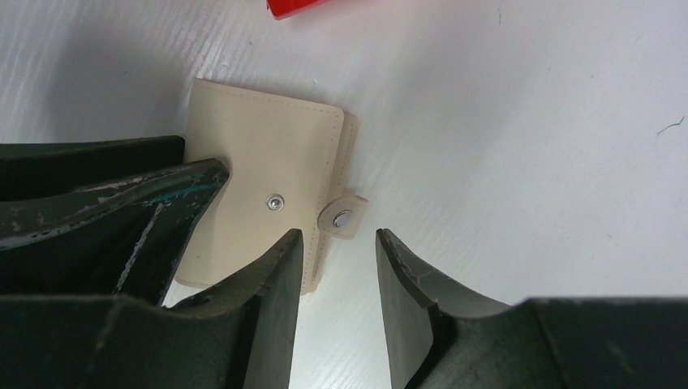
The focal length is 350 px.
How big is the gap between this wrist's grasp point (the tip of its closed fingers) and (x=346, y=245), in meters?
0.053

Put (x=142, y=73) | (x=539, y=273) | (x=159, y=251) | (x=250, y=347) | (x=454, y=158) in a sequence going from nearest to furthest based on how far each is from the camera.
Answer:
1. (x=250, y=347)
2. (x=159, y=251)
3. (x=142, y=73)
4. (x=454, y=158)
5. (x=539, y=273)

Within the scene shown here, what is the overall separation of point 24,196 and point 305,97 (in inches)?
4.59

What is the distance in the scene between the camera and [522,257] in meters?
0.217

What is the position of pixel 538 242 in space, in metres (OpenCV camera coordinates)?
(0.121, 0.029, 0.215)

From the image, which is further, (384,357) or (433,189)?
(384,357)

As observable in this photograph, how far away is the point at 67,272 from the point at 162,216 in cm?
3.5

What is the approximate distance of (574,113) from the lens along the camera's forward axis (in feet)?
0.630

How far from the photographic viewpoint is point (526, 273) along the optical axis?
0.222m

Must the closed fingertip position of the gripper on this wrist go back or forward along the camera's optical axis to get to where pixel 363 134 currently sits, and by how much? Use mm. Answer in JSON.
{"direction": "forward", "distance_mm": 34}

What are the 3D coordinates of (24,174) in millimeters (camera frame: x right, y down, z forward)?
(-107, -7, 117)

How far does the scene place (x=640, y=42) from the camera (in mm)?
184

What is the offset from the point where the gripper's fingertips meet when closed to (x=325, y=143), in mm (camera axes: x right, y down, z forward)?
(-6, -42, 20)

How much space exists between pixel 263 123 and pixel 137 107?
0.062 metres

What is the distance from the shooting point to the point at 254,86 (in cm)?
16.9

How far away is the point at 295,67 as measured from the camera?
16.9 centimetres

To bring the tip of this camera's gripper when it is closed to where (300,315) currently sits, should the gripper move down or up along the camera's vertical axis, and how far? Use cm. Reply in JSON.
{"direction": "down", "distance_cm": 5.6}

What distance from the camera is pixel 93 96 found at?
0.163 metres

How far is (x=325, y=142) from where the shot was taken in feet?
0.557

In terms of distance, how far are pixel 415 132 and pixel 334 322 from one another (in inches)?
4.87

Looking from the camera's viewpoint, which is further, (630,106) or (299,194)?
(630,106)

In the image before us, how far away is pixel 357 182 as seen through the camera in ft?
0.624

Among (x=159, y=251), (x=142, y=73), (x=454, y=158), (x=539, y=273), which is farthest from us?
(x=539, y=273)

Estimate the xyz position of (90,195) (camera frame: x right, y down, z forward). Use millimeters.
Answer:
(-79, 0, 110)

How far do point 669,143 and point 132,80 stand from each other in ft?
0.965

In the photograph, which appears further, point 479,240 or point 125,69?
point 479,240
